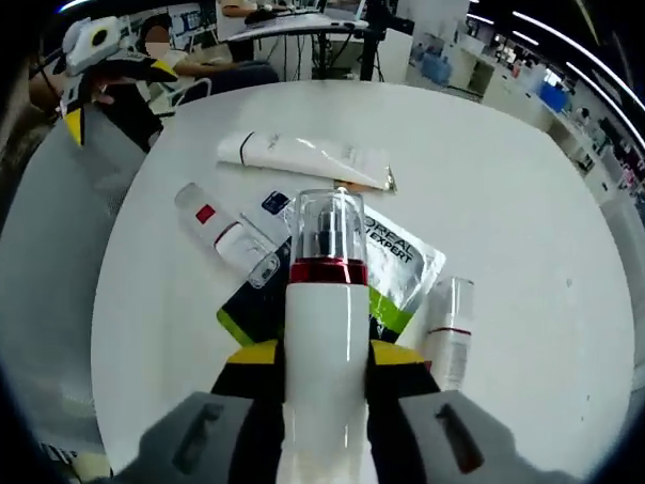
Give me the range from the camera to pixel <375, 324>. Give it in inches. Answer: 5.8 inches
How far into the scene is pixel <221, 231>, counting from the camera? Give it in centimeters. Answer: 15.4 centimeters
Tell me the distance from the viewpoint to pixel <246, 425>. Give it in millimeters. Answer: 45 millimeters
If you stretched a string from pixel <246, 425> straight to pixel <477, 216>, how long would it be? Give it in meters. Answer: 0.264 meters
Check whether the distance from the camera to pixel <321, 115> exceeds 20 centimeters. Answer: yes
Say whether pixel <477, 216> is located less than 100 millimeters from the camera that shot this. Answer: no
